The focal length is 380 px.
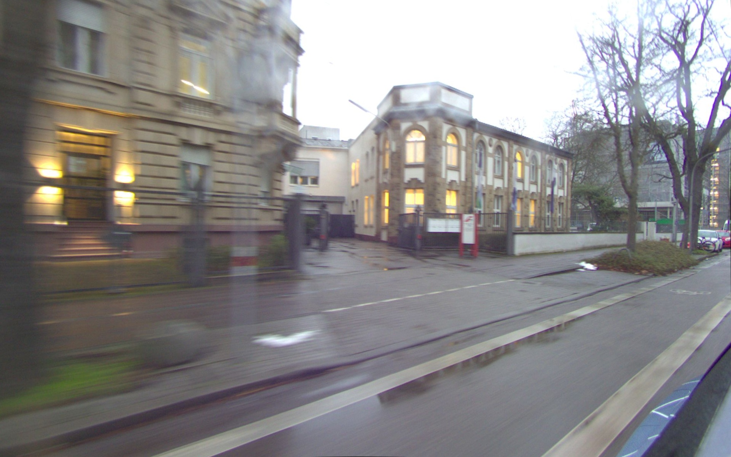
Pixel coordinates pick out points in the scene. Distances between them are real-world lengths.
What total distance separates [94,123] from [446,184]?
1776 centimetres

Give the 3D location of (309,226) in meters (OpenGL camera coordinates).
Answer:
(-2.87, -0.13, -21.27)

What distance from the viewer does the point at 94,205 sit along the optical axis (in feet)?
44.1

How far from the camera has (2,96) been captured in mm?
2996

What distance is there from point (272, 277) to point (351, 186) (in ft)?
95.3

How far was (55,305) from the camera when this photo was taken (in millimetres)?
6204

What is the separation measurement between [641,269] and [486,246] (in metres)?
6.30

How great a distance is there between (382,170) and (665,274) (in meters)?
16.7

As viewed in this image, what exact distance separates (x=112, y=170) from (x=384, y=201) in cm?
1636

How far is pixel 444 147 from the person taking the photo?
2306 cm

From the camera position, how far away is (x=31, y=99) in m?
3.19

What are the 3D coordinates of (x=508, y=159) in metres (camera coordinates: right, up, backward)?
(10.97, 4.62, -28.05)

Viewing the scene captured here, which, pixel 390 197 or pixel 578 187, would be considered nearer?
pixel 390 197

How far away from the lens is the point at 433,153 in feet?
73.8

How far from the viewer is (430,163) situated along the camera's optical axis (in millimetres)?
22573

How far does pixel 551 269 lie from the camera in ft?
41.6

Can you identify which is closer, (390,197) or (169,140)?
(169,140)

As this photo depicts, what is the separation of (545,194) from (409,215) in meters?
17.9

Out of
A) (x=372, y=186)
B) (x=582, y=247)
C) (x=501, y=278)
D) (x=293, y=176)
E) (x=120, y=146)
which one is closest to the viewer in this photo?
(x=501, y=278)

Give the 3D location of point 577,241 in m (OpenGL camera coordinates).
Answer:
(12.07, -0.94, -21.04)

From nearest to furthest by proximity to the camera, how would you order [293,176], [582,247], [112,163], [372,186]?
[112,163]
[582,247]
[372,186]
[293,176]

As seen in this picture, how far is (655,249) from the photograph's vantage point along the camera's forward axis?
15743mm

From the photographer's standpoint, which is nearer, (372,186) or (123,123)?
(123,123)
